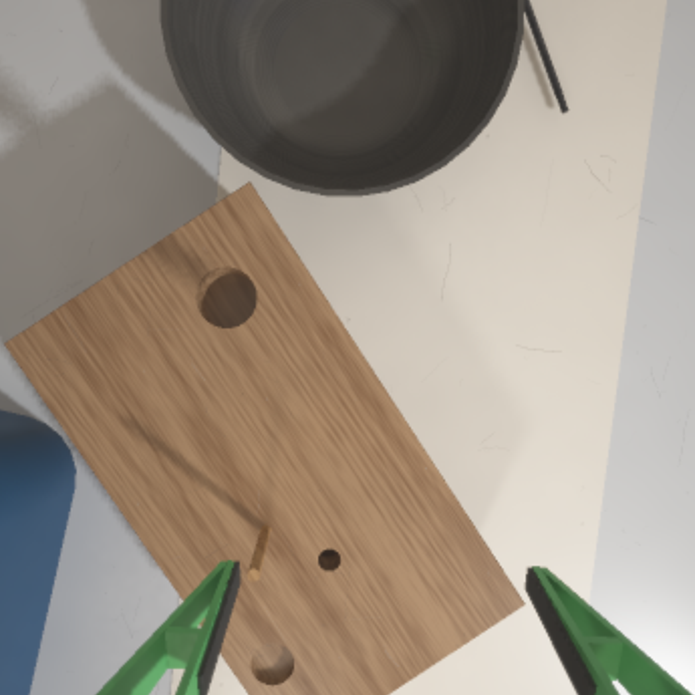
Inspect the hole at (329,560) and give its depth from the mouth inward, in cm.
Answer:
roughly 2 cm
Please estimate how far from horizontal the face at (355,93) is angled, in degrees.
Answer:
roughly 0 degrees
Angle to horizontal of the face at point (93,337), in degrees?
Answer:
roughly 0 degrees
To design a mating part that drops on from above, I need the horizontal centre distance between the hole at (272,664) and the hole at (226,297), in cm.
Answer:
roughly 16 cm
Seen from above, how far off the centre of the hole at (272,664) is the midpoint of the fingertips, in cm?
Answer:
roughly 8 cm
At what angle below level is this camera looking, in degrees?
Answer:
roughly 86 degrees
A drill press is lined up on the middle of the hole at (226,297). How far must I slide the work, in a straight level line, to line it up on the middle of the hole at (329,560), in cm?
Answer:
roughly 12 cm
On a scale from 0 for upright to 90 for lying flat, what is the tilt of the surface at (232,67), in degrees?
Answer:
roughly 47 degrees
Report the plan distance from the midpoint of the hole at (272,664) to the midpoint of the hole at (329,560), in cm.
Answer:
roughly 5 cm
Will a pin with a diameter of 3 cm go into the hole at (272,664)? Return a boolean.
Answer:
false
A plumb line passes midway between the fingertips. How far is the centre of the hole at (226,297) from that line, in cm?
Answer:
roughly 10 cm
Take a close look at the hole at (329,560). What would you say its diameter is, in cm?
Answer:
roughly 1 cm
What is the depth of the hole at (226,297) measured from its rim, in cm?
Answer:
roughly 2 cm
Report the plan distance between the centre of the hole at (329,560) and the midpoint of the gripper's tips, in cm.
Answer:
roughly 3 cm
